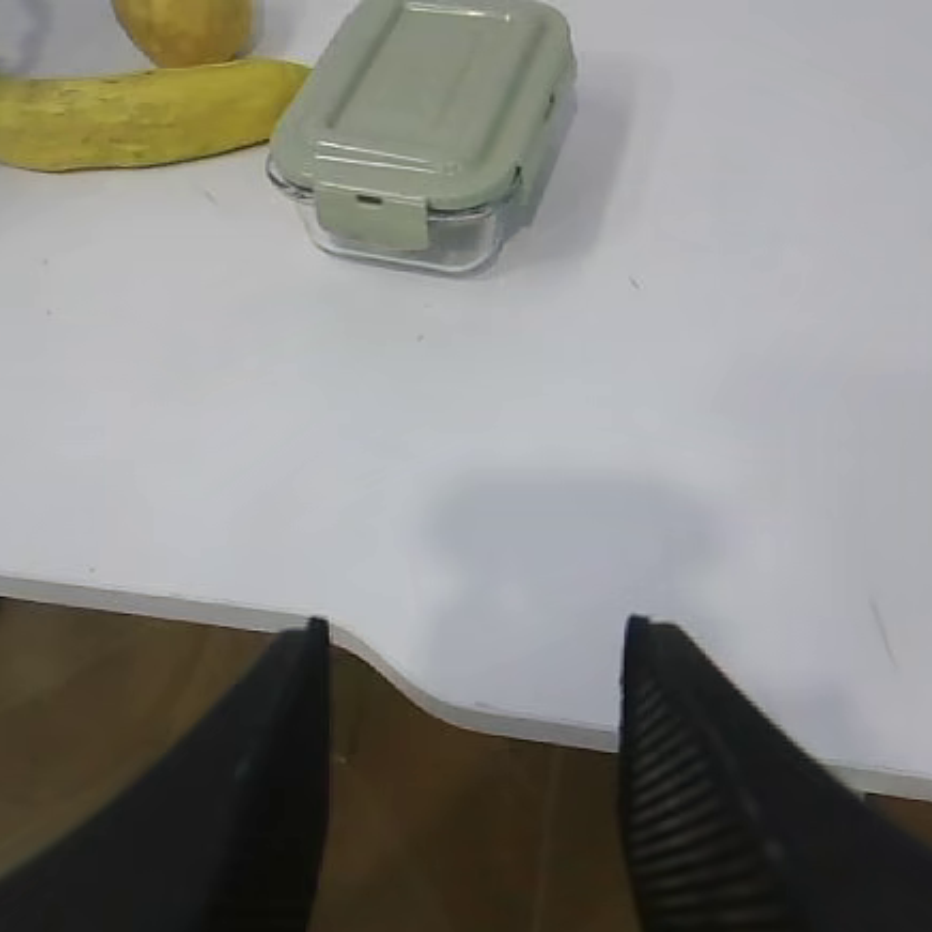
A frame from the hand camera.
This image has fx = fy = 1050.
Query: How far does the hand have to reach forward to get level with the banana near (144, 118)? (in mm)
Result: 412 mm
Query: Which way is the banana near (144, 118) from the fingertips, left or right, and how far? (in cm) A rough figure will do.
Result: 14 cm left
